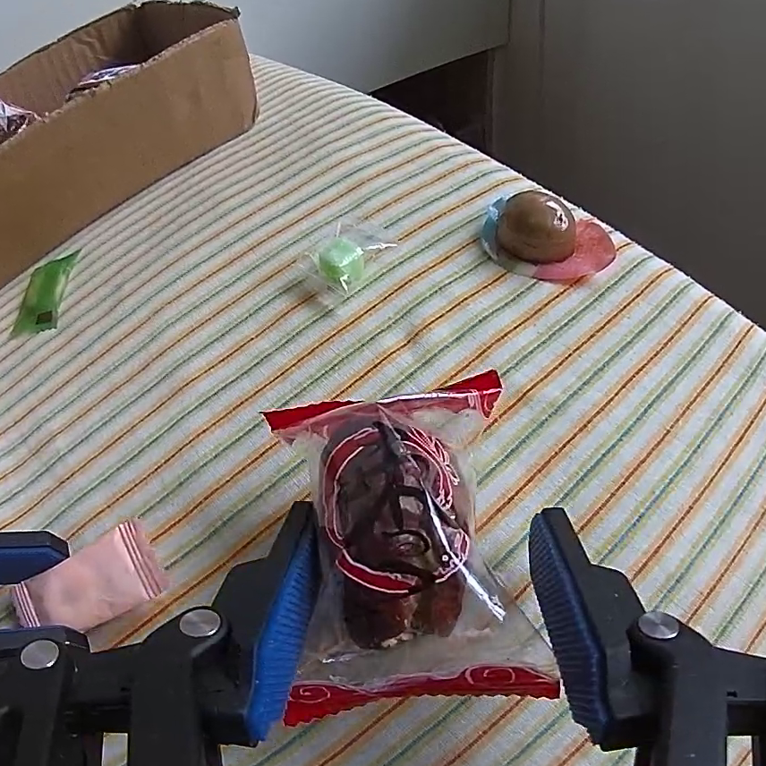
1. Sweeping a vertical line from the image's left edge toward its right, would it reach the brown round sweet before the small green candy at <341, 259>?
no
2. If this image were projected onto a thin screen and watched from in front of the screen, would the small green candy at <341, 259> appear to the right or left of the brown round sweet?
left
